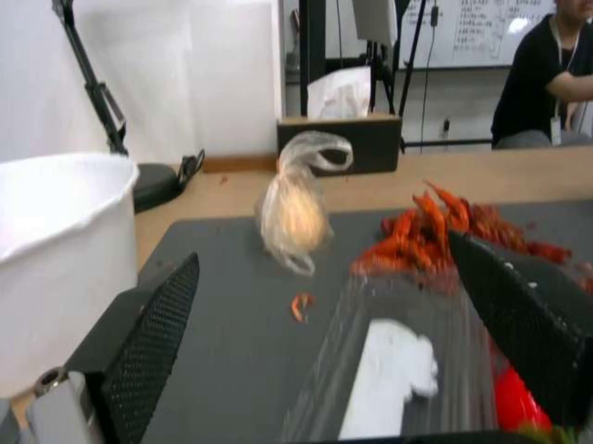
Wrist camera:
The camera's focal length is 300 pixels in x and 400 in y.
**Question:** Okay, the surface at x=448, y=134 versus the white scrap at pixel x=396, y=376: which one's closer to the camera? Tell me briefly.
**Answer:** The white scrap at pixel x=396, y=376 sits closer.

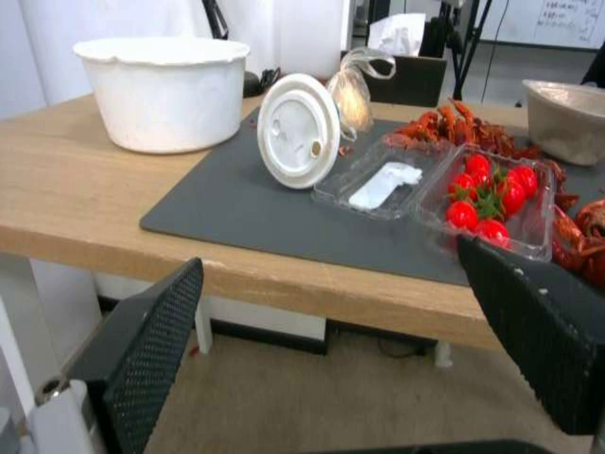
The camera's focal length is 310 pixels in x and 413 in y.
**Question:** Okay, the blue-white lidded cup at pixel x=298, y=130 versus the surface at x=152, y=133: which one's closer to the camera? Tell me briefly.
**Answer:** The blue-white lidded cup at pixel x=298, y=130 sits closer.

